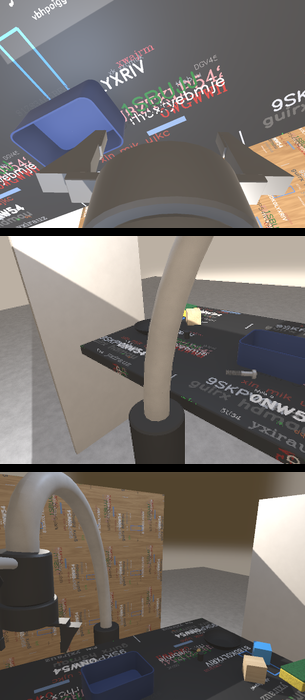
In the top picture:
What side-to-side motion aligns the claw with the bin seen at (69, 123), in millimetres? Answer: Roughly 149 millimetres to the left for the bin seen at (69, 123).
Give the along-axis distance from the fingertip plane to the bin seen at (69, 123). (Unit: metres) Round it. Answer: 0.15 metres forward.
